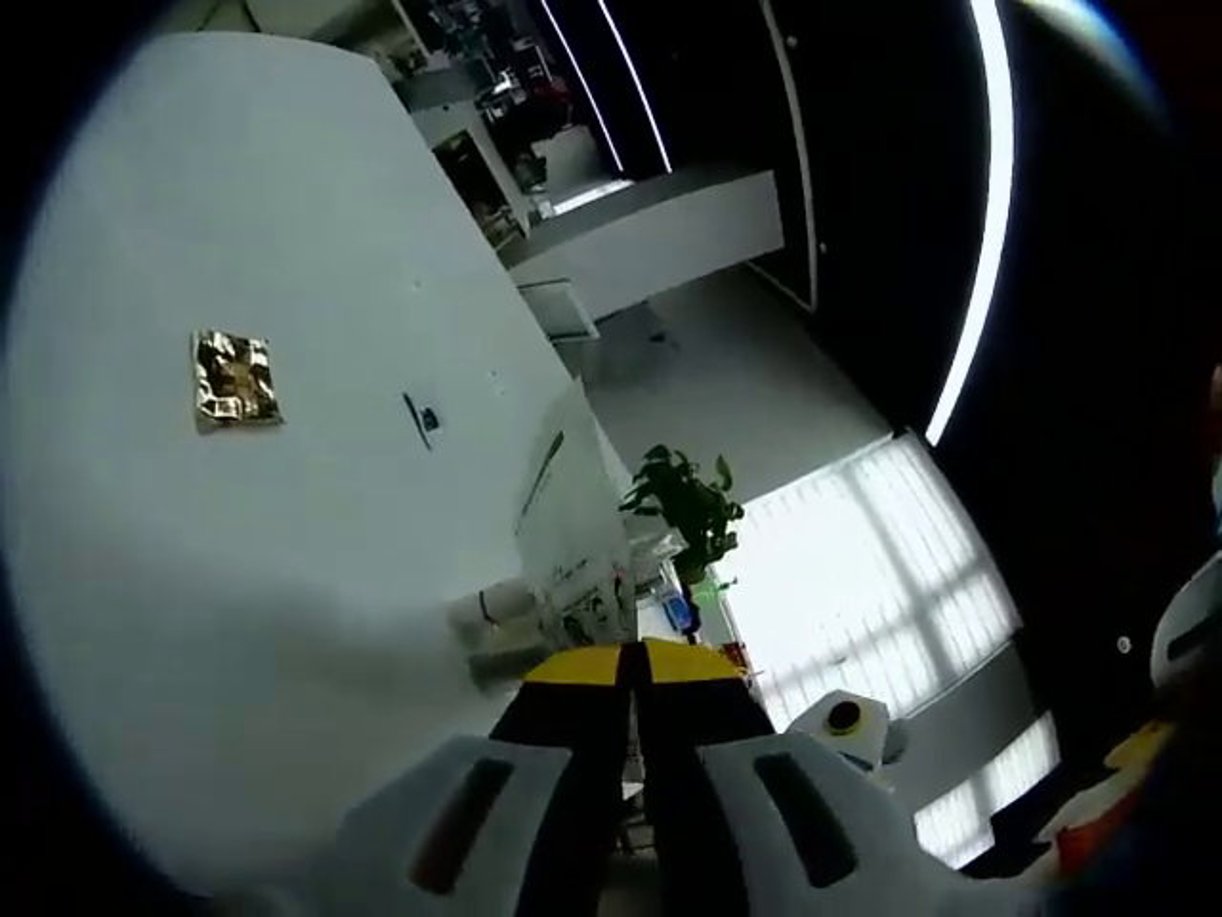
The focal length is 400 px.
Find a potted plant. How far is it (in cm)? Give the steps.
Pixel: (669, 491)
Opposite edges: (646, 453), (729, 551)
Span in the image = sqrt((729 - 646)^2 + (551 - 453)^2) = 128 px
True span ≈ 36.3 cm
Distance from the camera = focal length * true span / span in the image = 400 * 36.3 / 128 = 113.4 cm
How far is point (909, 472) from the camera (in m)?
2.31
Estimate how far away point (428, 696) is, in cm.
21.2
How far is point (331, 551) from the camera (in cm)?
19.3
